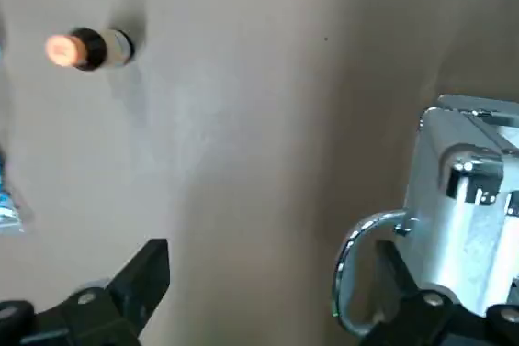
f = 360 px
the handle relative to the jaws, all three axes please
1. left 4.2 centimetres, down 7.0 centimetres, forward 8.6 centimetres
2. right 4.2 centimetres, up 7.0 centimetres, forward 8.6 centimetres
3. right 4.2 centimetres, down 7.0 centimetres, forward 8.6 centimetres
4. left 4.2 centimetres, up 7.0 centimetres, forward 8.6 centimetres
3. right 4.2 centimetres, down 7.0 centimetres, forward 8.6 centimetres
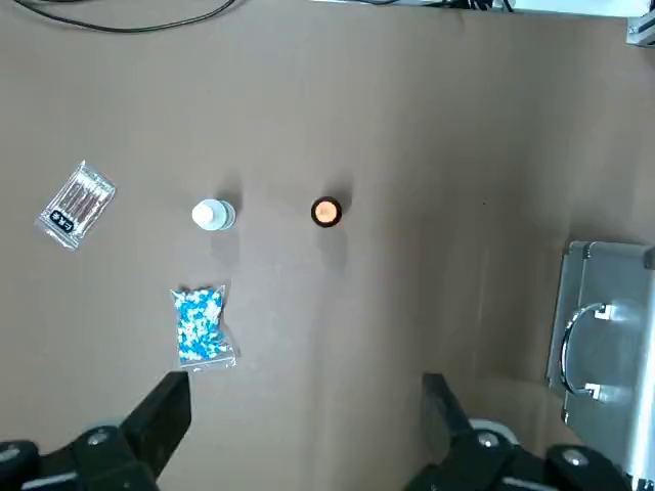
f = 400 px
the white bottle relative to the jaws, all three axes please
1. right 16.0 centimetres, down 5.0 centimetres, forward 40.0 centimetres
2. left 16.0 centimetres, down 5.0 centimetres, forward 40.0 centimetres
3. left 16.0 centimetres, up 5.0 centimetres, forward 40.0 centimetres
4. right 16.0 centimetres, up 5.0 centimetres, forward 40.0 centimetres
3. left 16.0 centimetres, up 5.0 centimetres, forward 40.0 centimetres
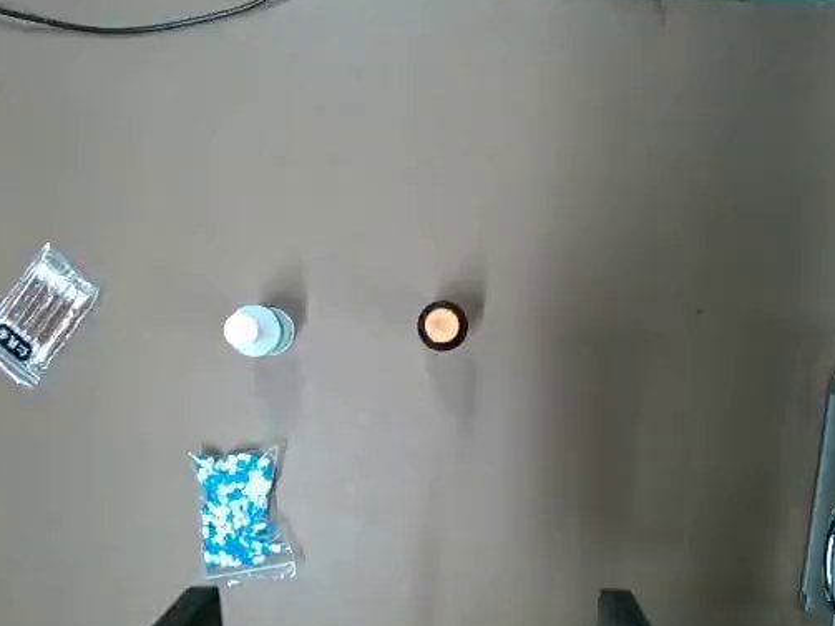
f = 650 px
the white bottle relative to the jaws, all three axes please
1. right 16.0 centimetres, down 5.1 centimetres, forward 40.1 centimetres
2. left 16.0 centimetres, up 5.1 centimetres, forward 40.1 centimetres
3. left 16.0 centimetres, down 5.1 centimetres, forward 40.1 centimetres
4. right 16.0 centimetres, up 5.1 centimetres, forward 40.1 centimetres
2. left 16.0 centimetres, up 5.1 centimetres, forward 40.1 centimetres
